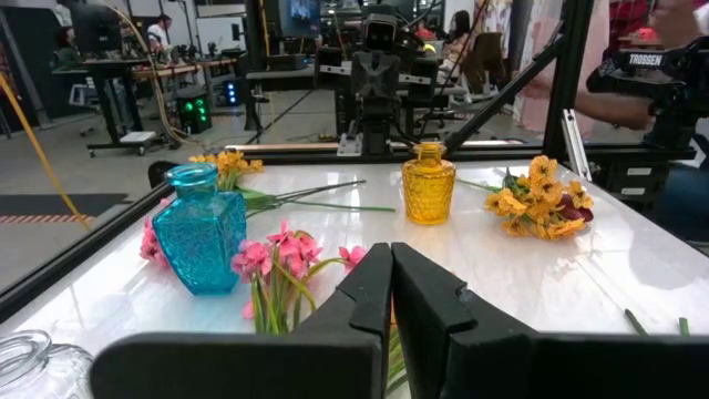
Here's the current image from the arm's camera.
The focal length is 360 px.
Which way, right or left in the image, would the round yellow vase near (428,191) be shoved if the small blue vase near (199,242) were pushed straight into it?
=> Right
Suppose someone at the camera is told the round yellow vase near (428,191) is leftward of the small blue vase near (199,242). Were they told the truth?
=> No
